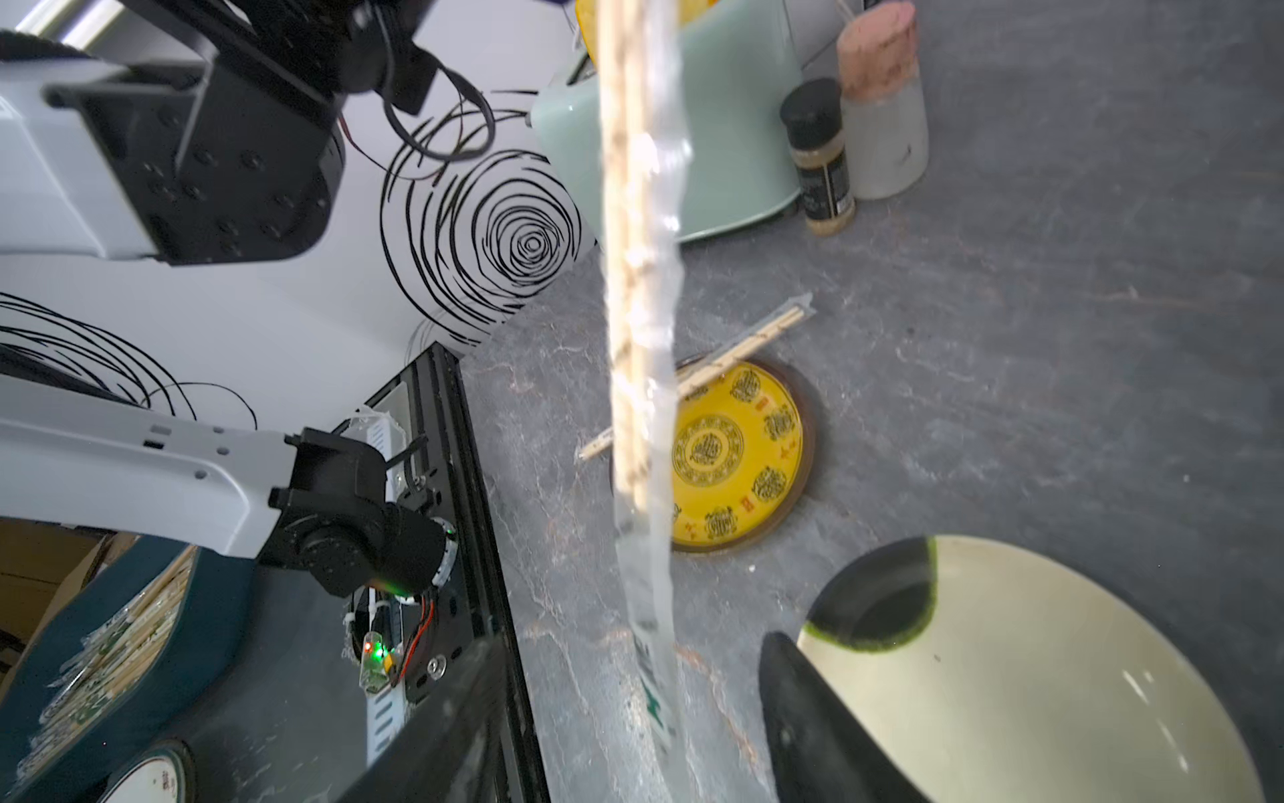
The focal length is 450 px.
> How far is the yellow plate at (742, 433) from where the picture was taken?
It's roughly 325 millimeters from the lens.
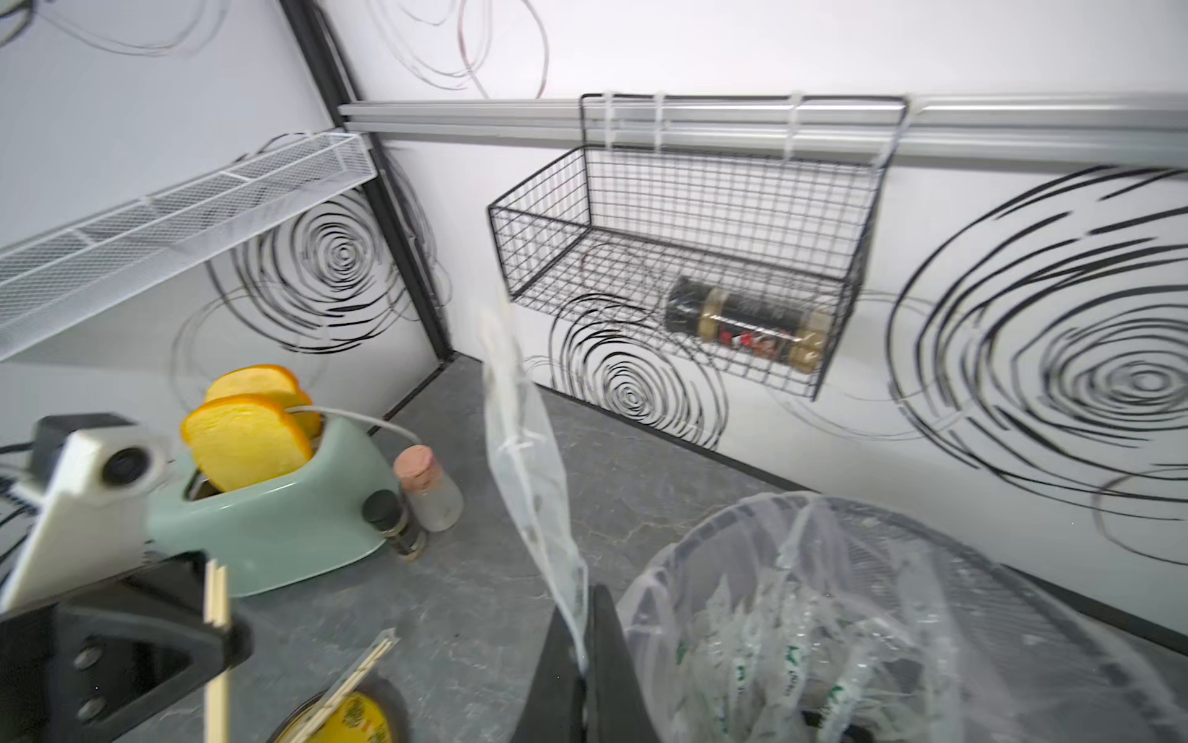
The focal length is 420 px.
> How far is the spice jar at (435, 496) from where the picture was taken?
It's roughly 537 millimeters from the lens.
